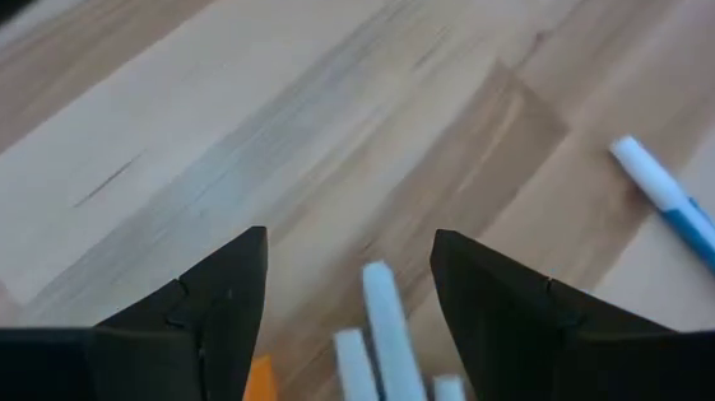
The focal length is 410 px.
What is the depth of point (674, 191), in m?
0.15
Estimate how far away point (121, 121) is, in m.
0.14
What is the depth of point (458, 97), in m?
0.16
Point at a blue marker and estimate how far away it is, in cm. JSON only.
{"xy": [685, 215], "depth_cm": 15.2}
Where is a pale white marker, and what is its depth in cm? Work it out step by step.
Pixel: (398, 351)
Endpoints: (372, 337), (407, 329)
Span in the image = √((407 − 372)² + (337 − 329)²) = 36 px
Real span ≈ 1.1 cm
Distance = focal length × real span / span in the image = 410 × 1.1 / 36 = 12.5 cm
